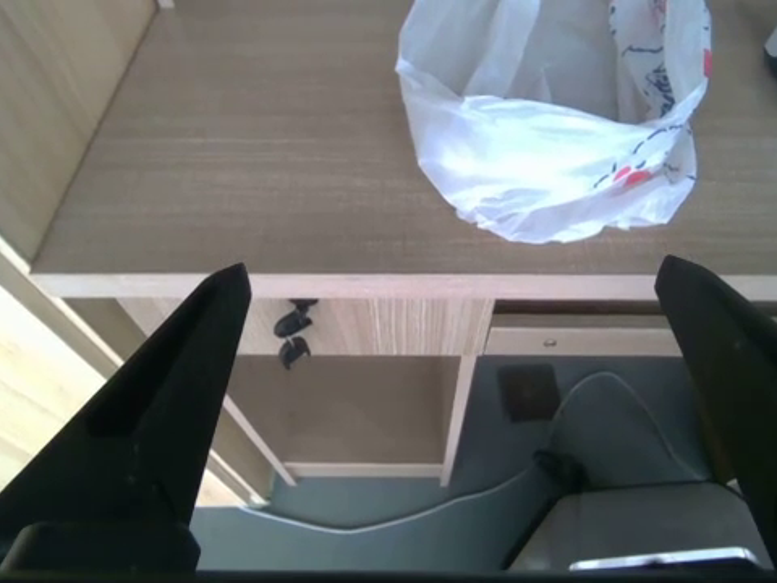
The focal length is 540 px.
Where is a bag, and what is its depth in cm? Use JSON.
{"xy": [564, 120], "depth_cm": 30.8}
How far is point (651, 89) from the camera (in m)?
0.399
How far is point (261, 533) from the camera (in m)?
0.927
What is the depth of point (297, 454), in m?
0.886
